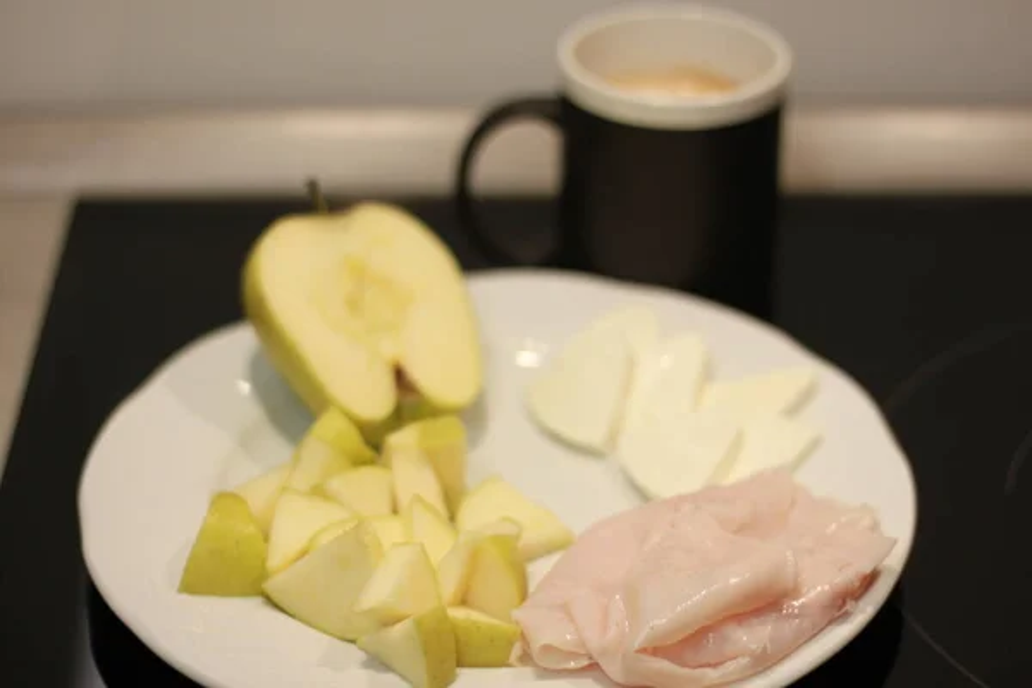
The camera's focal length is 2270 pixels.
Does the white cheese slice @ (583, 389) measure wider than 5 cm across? nope
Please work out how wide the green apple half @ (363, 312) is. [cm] 6.8
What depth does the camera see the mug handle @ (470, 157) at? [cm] 79.2
